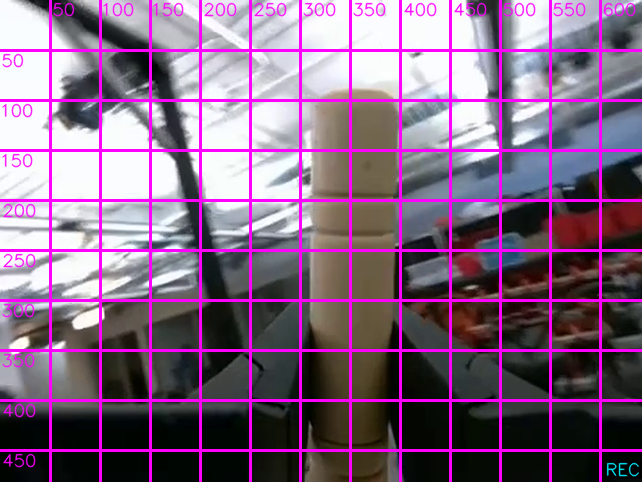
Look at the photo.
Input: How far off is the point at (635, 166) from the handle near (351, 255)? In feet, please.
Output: 16.7
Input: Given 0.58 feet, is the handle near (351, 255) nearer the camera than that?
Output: yes
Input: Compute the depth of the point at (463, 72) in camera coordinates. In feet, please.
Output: 12.3
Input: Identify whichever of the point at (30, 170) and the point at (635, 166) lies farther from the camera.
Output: point at (635, 166)
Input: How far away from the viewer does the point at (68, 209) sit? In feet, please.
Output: 12.0
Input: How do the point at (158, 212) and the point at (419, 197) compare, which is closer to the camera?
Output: point at (158, 212)
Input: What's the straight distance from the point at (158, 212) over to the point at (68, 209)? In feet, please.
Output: 2.6
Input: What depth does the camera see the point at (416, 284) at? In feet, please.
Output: 8.9
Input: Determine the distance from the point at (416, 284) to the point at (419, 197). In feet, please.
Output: 7.9
